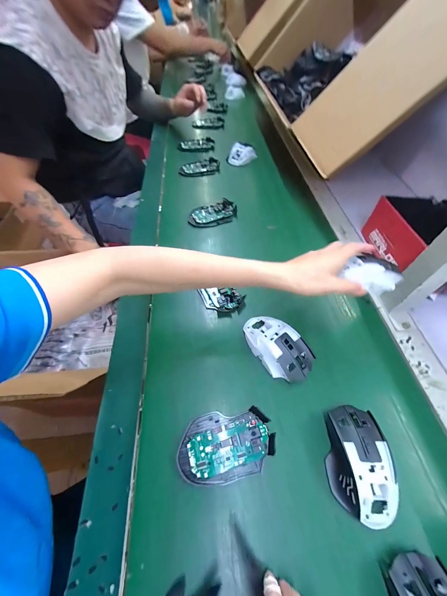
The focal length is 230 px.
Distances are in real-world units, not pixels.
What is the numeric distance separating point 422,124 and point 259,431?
0.839m

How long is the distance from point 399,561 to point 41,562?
13.56 inches

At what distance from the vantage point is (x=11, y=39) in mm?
465

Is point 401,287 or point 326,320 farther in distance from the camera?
point 326,320

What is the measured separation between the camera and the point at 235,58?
1238 millimetres

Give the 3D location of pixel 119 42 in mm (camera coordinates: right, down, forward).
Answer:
(-338, -834, 762)

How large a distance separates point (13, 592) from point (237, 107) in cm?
130.8

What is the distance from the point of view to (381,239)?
48.2cm

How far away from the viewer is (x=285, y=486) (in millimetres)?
275

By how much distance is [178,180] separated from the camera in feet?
2.230

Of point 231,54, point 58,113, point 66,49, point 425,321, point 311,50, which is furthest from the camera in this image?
point 231,54

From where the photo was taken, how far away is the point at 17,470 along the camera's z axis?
0.743 ft

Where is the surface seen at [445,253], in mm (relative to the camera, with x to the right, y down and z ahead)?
(292, -59, 308)

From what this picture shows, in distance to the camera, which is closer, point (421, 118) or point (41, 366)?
point (41, 366)

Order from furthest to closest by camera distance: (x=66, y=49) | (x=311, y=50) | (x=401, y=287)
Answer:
1. (x=311, y=50)
2. (x=66, y=49)
3. (x=401, y=287)

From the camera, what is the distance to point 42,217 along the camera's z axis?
0.596 meters

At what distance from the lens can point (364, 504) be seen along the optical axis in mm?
250

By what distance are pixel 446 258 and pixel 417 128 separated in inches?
21.57

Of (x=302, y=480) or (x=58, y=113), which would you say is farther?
(x=58, y=113)

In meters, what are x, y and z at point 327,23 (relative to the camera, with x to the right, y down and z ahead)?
(0.335, -0.883, 0.751)

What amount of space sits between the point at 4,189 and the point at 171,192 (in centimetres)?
41.0

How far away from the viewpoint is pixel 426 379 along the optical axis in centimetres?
34.9

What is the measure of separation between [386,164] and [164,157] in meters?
0.664
